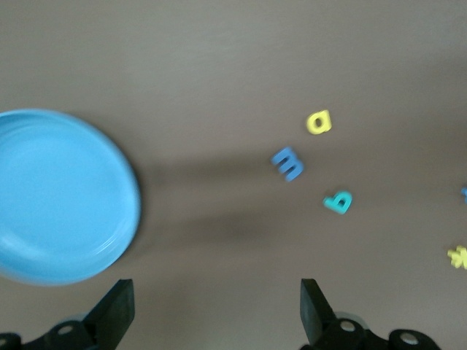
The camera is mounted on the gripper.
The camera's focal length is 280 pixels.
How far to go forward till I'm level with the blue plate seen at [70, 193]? Roughly 16.4 cm
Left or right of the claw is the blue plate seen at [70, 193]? Left
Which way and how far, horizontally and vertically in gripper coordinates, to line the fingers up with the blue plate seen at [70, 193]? 18.2 cm left; 3.0 cm up
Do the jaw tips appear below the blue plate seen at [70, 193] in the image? Yes
